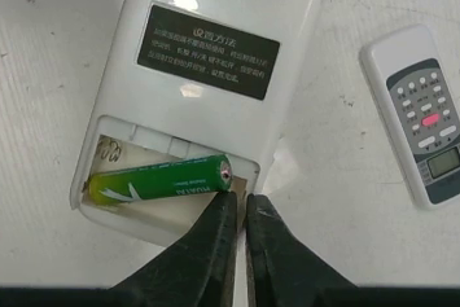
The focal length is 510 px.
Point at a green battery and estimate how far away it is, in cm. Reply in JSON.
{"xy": [197, 175], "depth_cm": 12.9}
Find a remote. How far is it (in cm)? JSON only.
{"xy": [402, 68], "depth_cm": 36.4}
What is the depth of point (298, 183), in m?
0.37
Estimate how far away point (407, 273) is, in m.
0.39
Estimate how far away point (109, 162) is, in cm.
13.7
